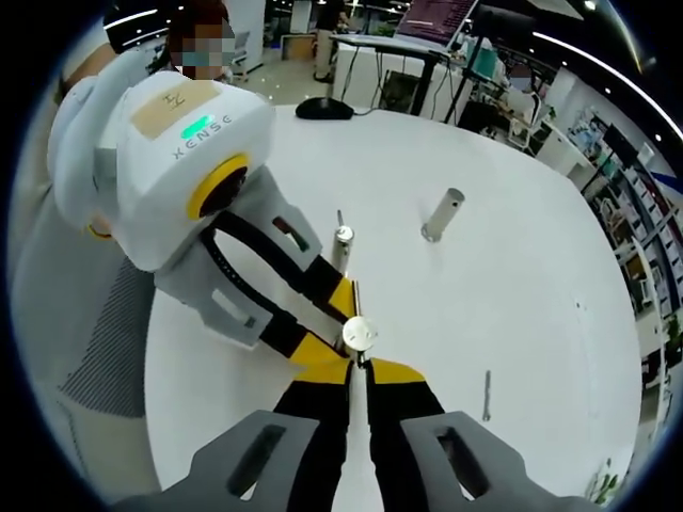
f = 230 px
[request] I'd like the distance from the camera to the spare cotter pin at (487,395).
A. 0.095 m
B. 0.161 m
[reply] B. 0.161 m
[request] Checking: how far is the spot at pixel (392,223) from my camera right now?
A. 0.545 m
B. 0.249 m
[reply] B. 0.249 m
[request] Find how much deeper the spot at pixel (439,160) is than the spot at pixel (454,288) in this image.
A. 0.290 m
B. 0.193 m
C. 0.437 m
D. 0.128 m
[reply] D. 0.128 m
[request] What's the spatial distance between the spare cotter pin at (487,395) and the spot at pixel (304,180)?
A. 0.315 m
B. 0.191 m
[reply] A. 0.315 m
[request] How big is the depth gap between the spot at pixel (310,232) and the spot at pixel (249,229)?
[reply] 0.023 m.
